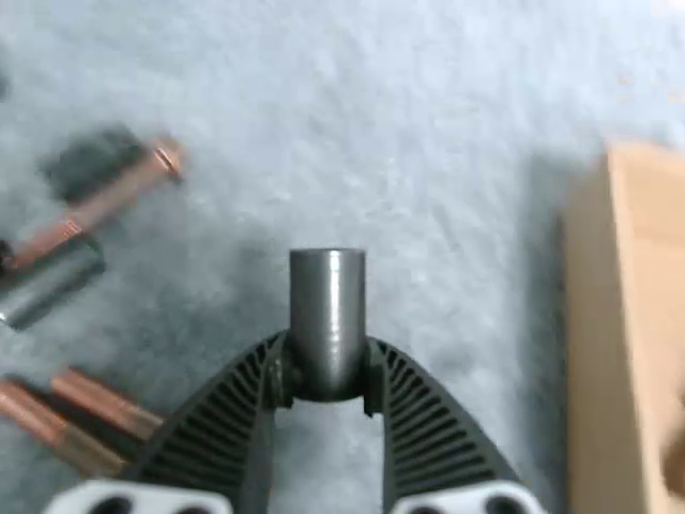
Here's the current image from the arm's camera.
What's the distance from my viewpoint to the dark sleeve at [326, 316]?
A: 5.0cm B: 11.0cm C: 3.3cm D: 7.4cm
B
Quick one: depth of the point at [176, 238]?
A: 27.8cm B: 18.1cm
B
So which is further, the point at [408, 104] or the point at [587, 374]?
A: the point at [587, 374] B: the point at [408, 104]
B
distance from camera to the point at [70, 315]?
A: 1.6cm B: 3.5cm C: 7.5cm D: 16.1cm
D
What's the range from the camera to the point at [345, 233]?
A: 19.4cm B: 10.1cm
A
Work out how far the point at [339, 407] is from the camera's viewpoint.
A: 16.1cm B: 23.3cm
A
